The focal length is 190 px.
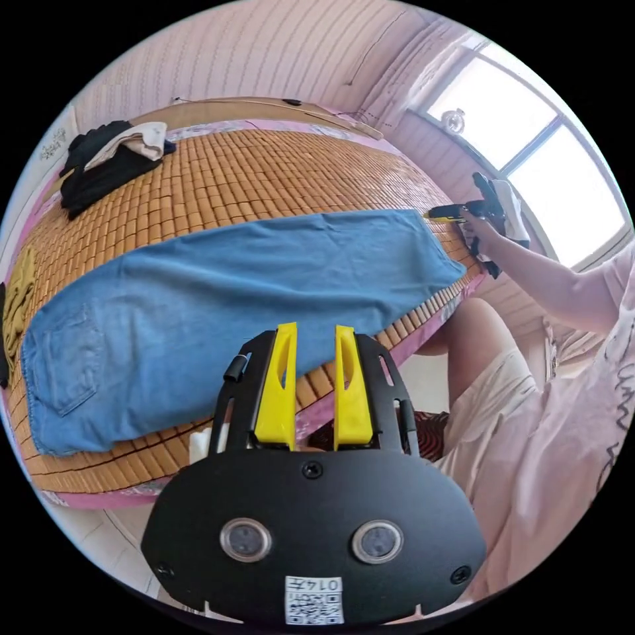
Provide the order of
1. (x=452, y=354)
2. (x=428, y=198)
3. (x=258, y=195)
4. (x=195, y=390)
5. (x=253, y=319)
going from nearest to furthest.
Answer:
1. (x=195, y=390)
2. (x=253, y=319)
3. (x=258, y=195)
4. (x=452, y=354)
5. (x=428, y=198)

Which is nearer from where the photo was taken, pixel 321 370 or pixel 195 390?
pixel 195 390

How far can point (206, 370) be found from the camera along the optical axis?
0.605ft

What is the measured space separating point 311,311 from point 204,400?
17.8 centimetres

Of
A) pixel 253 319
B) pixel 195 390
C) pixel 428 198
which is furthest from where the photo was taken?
pixel 428 198

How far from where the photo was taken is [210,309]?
21.0cm

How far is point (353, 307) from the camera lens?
0.936 ft

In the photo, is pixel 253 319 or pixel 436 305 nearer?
pixel 253 319

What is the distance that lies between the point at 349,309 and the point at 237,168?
0.431 meters

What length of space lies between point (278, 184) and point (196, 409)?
1.481 ft

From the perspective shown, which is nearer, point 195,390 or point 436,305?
point 195,390

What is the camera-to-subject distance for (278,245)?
277 mm

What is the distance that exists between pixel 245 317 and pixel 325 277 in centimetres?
13.7

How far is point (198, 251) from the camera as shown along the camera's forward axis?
0.226 meters

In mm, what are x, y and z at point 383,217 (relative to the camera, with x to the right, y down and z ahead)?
(158, -264, 410)

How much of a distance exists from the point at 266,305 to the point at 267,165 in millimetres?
403

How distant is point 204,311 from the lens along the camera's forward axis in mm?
207

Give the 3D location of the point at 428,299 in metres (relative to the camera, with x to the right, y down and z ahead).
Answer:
(0.244, -0.054, 0.379)

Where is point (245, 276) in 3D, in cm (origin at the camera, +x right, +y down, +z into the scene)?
(-10.4, -6.4, 24.0)

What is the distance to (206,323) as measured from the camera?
203 millimetres

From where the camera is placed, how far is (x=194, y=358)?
0.603 ft

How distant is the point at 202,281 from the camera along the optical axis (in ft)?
0.705

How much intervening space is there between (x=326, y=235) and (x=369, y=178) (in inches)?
16.12
